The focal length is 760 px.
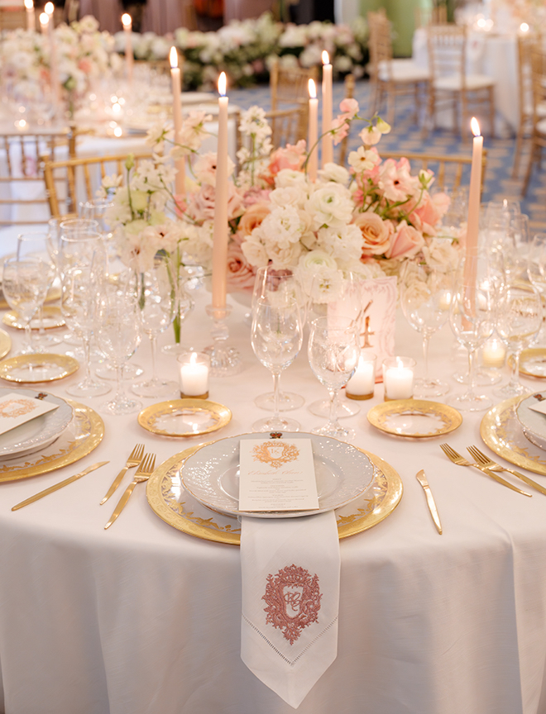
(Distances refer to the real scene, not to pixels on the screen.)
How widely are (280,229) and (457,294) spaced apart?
365mm

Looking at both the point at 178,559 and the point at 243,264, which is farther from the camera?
the point at 243,264

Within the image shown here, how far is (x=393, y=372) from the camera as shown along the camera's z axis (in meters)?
1.48

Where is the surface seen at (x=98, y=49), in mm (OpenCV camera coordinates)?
(-1059, -1869, 4602)

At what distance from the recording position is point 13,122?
4.32 m

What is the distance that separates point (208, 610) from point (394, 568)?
0.89 feet

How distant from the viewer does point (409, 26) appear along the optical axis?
12867mm

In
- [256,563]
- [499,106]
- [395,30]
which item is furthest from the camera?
[395,30]

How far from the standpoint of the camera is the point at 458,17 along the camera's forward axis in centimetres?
1153

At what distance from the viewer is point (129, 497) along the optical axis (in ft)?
3.81

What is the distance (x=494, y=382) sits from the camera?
158 cm

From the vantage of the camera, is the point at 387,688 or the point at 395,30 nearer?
the point at 387,688

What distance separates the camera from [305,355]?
1.71 metres

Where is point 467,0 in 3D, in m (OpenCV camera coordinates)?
(3.58, -6.57, 13.92)

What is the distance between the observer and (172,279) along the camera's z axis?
1528 millimetres

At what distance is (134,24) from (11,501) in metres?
13.5

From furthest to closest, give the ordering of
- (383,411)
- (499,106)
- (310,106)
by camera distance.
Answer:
(499,106)
(310,106)
(383,411)

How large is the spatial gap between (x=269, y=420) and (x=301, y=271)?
1.01 feet

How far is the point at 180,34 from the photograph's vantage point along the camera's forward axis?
11.5m

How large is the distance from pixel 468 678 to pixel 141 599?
51 cm

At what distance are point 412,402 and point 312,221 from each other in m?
0.41

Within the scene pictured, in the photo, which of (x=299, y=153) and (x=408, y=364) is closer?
(x=408, y=364)

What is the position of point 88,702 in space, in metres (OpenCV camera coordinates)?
(-0.30, 0.55, 1.21)
